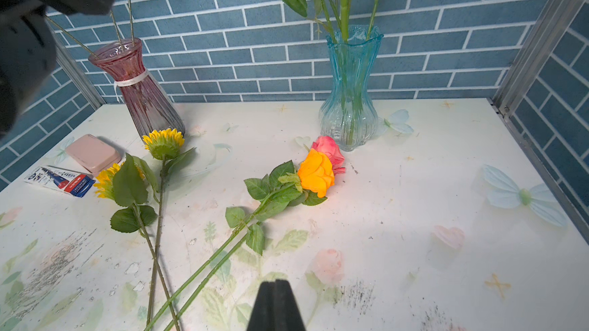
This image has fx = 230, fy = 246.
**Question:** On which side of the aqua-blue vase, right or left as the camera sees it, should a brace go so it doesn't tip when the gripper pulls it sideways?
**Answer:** Left

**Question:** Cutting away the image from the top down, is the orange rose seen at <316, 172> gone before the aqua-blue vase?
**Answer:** No

